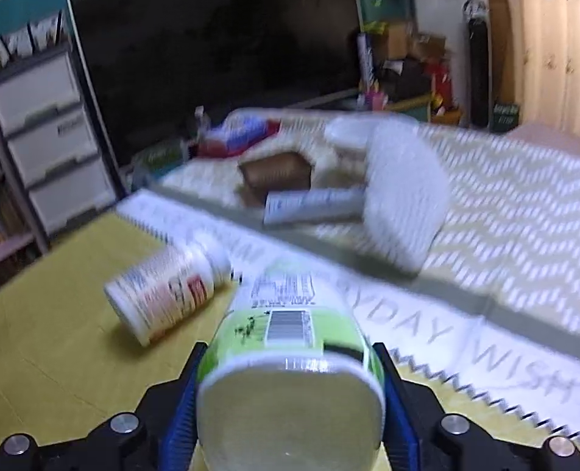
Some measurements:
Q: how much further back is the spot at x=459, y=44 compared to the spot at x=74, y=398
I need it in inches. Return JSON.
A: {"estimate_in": 72.9}
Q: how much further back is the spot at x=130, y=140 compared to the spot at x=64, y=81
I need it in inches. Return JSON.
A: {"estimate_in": 16.0}
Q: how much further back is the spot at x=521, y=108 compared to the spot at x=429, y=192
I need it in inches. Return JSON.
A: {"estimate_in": 80.0}
